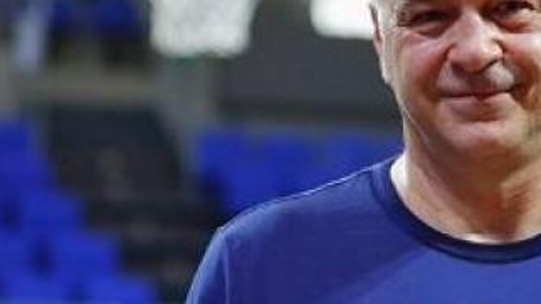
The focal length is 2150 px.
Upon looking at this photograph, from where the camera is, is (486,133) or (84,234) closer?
(486,133)

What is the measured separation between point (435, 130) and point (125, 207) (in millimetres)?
10021

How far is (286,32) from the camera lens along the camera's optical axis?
1353 centimetres

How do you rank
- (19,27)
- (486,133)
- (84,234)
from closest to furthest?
(486,133), (84,234), (19,27)

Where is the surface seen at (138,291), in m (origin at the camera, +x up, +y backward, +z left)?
(-0.66, -10.15, 0.62)

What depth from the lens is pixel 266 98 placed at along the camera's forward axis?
44.6 ft

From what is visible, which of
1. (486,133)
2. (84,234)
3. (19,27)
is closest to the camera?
(486,133)

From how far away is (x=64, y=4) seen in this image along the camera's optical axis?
1336 cm

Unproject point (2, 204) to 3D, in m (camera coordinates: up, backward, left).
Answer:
(-0.27, -11.10, 1.37)

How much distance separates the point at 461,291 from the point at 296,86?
11701 mm

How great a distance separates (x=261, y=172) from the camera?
11.8m

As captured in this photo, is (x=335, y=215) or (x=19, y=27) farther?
(x=19, y=27)

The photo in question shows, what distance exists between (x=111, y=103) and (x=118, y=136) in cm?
56

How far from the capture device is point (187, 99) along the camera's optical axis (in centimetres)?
1328

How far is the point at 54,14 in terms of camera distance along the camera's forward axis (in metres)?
13.4

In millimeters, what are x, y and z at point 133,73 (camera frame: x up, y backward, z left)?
(498, -13612, 862)

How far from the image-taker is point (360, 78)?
13.5 m

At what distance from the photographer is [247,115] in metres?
13.6

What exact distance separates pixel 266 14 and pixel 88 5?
1.11 metres

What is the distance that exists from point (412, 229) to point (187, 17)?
31.4 feet

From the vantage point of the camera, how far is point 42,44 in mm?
13523

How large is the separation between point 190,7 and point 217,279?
31.0 ft

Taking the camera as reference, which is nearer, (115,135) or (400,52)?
(400,52)
